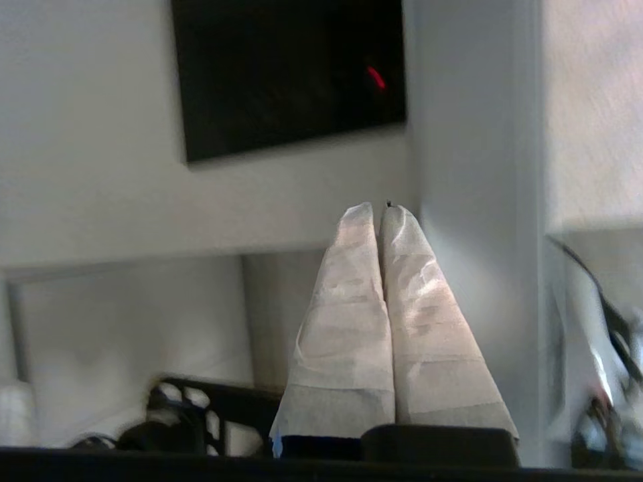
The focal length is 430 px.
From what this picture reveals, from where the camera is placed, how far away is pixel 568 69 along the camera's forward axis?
1.044 feet

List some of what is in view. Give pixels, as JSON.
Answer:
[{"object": "door", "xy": [471, 167]}]

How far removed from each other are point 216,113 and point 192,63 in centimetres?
5.9

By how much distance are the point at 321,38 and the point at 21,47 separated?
1.394 ft

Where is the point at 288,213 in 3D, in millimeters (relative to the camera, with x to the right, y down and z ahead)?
(-32, -27, 420)

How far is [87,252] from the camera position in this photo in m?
0.554

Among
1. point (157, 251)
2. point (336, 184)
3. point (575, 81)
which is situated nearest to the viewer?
point (575, 81)

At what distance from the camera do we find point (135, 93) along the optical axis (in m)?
0.485

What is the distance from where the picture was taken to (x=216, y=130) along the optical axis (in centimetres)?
44.4

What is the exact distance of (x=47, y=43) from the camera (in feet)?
1.755

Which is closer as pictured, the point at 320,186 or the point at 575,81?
the point at 575,81

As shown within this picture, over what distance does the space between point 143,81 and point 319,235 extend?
268 millimetres

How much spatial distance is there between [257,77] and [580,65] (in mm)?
276

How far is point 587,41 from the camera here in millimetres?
311

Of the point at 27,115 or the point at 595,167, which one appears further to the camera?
the point at 27,115

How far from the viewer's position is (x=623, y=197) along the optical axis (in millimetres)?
312

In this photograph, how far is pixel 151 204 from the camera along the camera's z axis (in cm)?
49.6

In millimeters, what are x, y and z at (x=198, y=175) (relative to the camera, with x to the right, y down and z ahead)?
(-131, -70, 462)
